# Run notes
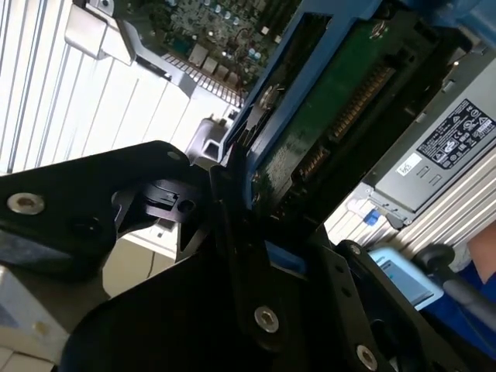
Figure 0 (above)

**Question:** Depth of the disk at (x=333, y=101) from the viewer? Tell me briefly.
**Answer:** Looks like 9.6 cm.

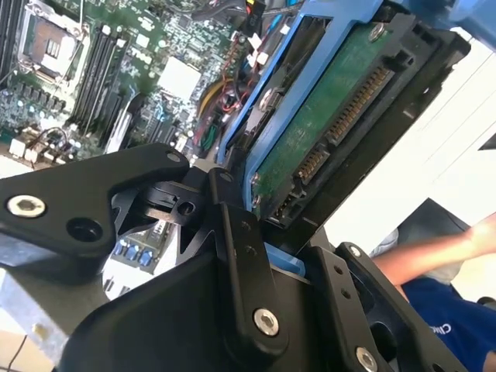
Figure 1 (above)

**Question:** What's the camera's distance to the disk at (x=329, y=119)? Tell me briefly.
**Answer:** It's about 9.4 cm away.

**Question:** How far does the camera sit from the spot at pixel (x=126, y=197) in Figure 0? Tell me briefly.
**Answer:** The depth is 9.4 cm.

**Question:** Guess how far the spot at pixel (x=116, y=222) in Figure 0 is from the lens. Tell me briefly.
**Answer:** I'd estimate 9.4 cm.

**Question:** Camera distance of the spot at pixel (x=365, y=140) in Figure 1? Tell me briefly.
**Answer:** 8.9 cm, roughly.

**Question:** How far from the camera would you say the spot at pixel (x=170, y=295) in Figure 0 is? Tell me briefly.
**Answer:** It's roughly 7.0 cm from the lens.

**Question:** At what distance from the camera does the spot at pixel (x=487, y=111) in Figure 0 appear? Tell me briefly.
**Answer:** Somewhere near 30.2 cm.

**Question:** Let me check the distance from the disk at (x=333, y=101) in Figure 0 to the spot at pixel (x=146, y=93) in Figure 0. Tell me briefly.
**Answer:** approx 42.8 cm

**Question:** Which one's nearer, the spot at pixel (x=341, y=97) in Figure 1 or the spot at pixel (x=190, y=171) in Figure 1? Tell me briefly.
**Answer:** The spot at pixel (x=341, y=97) in Figure 1 is in front.

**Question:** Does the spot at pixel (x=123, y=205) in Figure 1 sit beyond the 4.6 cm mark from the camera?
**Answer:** Yep.

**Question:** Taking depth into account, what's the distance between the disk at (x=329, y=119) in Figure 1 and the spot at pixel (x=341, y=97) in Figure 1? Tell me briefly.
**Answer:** About 0.7 cm.

